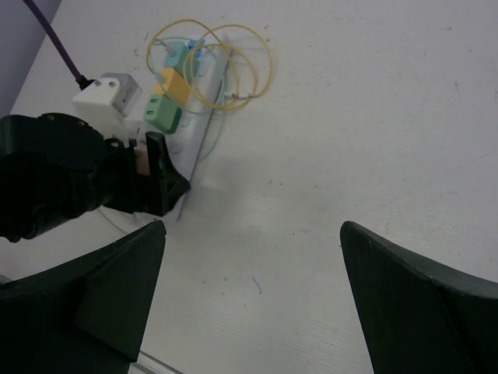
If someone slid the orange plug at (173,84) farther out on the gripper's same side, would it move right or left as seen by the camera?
left

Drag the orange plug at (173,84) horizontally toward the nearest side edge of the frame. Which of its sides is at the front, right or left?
left

